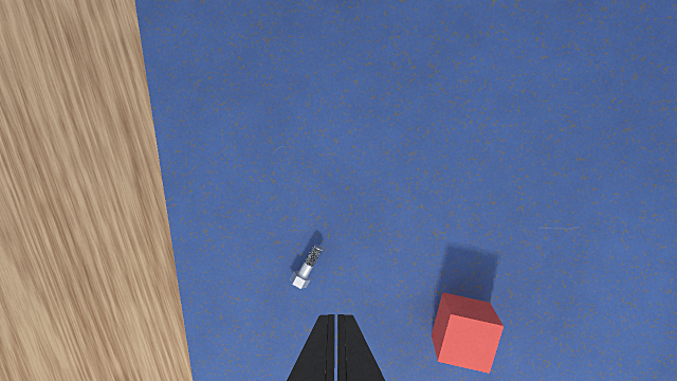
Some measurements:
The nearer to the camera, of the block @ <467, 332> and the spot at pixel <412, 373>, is the block @ <467, 332>.
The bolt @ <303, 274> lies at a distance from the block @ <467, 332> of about 0.093 m.
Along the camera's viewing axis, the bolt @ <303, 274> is 0.255 m out.
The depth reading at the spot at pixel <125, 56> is 0.247 m.
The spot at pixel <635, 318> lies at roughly 0.253 m from the camera.
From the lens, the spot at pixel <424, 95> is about 0.238 m away.
